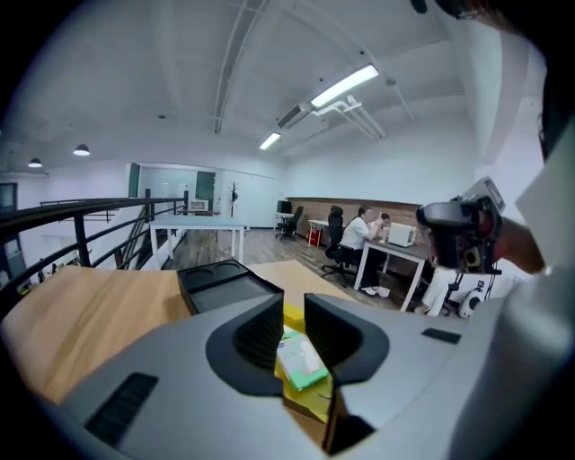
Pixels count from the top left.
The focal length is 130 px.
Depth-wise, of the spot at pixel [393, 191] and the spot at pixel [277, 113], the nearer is the spot at pixel [393, 191].
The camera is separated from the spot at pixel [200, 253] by 2.3 m.
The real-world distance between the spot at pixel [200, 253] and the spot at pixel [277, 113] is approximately 3.7 m.
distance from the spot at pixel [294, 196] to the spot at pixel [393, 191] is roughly 3.4 m
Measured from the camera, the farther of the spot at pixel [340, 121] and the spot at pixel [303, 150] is the spot at pixel [303, 150].
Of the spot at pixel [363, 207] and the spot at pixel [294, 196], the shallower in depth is the spot at pixel [363, 207].
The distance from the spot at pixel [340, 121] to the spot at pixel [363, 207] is 2.5 m.
